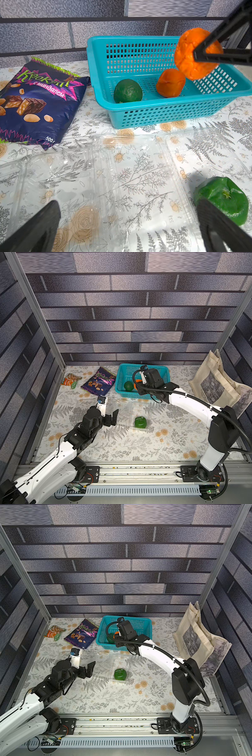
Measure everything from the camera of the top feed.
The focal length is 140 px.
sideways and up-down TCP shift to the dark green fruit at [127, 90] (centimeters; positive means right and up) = (+0.3, +1.0)
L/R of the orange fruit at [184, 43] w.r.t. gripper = right
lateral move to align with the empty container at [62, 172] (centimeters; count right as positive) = -12.0
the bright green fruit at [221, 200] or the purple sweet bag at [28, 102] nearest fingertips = bright green fruit
